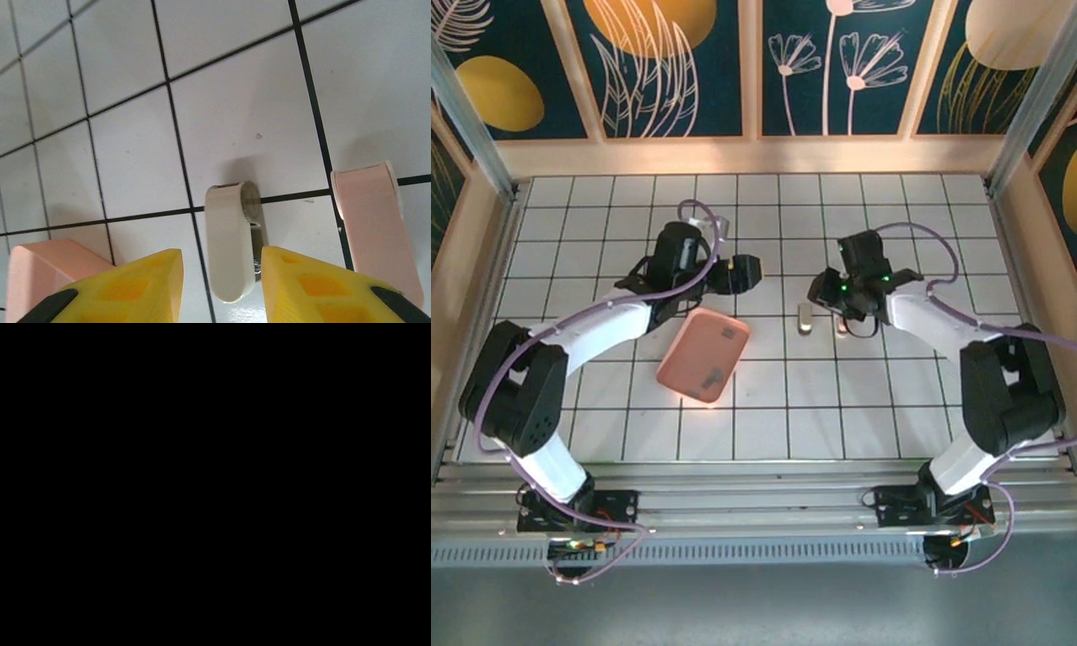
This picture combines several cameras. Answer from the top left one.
**How long is the cream stapler at (229, 225), as best you can tell?**
~62 mm

**From where this photo was taken, how far away is the cream stapler at (229, 225)?**
~148 mm

